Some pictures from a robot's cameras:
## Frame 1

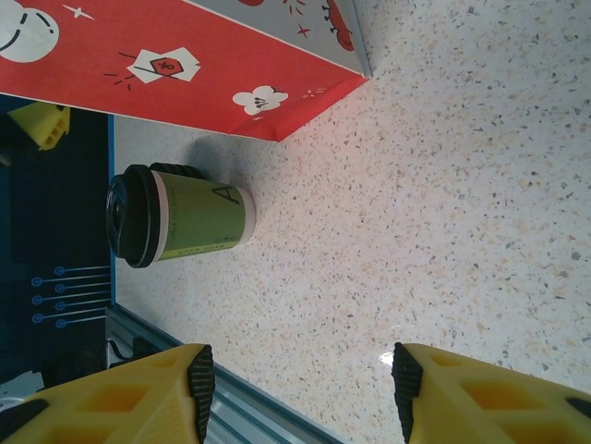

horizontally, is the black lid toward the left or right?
Left.

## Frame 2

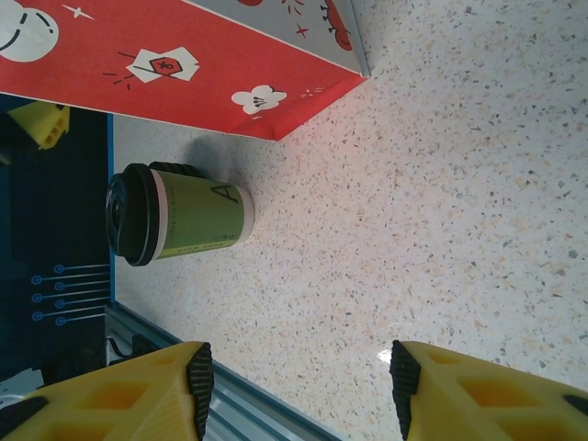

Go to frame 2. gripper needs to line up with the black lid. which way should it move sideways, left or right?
Left.

